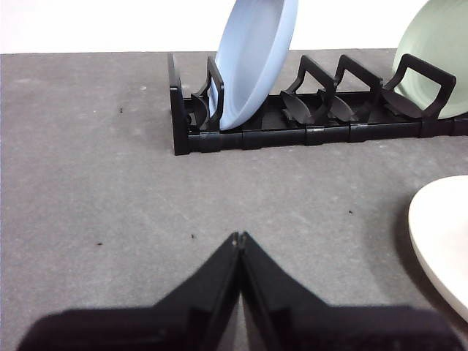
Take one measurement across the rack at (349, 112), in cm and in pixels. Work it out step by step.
Physical size ~ 10.4 cm
Edge pixels: (316, 62), (321, 144)
Size in pixels = sqrt((321 - 316)**2 + (144 - 62)**2) = 82 px
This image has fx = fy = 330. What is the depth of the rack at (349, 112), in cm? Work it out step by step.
Distance from the camera = focal length * physical size / size in pixels = 330 * 10.4 / 82 = 41.9 cm
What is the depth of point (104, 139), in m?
0.39
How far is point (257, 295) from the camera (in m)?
0.09
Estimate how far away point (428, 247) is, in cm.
25.2
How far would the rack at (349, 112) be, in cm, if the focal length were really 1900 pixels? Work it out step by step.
Distance from the camera = focal length * physical size / size in pixels = 1900 * 10.4 / 82 = 241.0 cm
